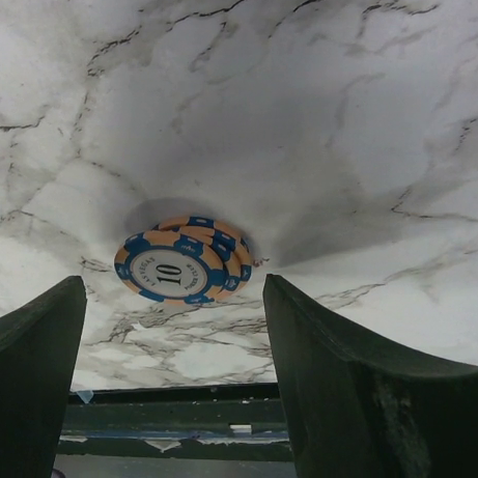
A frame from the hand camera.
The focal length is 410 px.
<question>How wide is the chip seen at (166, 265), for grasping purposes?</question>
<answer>Approx. 4cm.</answer>
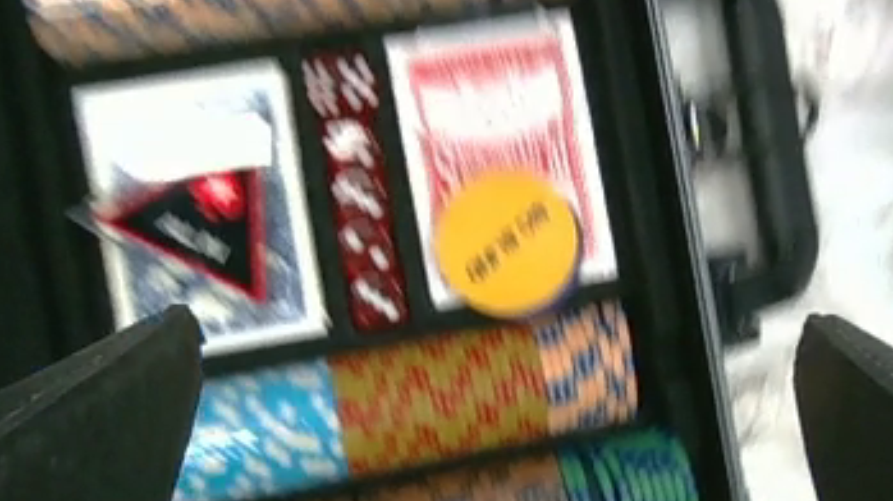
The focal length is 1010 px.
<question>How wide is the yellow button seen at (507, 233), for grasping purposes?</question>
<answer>Approx. 5cm.</answer>
